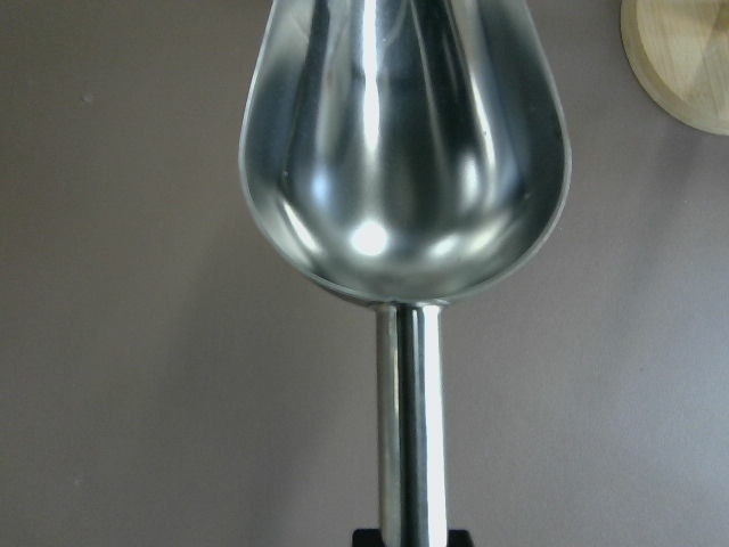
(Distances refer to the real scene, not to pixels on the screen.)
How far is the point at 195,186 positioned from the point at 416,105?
205 mm

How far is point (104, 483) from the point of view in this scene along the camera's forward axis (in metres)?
0.309

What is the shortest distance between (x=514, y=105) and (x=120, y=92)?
265mm

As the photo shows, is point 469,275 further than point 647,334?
No

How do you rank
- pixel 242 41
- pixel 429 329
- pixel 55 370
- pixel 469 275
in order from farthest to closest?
pixel 242 41
pixel 55 370
pixel 469 275
pixel 429 329

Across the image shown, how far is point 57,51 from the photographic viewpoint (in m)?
0.328

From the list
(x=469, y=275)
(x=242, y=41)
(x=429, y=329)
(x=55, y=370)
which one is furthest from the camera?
(x=242, y=41)

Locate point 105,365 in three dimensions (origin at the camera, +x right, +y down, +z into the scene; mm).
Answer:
(-156, 56, 314)

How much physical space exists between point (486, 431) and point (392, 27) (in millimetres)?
253

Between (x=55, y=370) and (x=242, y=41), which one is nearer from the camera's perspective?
(x=55, y=370)

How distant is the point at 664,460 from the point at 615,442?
0.035m

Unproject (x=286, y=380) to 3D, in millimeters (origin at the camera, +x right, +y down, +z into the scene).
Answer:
(-49, 67, 324)

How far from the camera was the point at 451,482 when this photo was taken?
327 mm

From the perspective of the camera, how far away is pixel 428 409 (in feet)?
0.350

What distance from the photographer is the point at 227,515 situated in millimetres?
313

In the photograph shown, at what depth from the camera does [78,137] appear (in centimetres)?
32.5

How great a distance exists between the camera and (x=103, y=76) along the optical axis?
33.0 cm

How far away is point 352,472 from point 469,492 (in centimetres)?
7.5

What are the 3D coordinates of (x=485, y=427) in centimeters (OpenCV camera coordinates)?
(7.6, 9.8, 33.2)

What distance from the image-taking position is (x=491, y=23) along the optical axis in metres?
0.170

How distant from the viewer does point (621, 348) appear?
1.133ft

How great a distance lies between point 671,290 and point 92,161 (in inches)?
15.05

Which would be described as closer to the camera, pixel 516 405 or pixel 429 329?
pixel 429 329
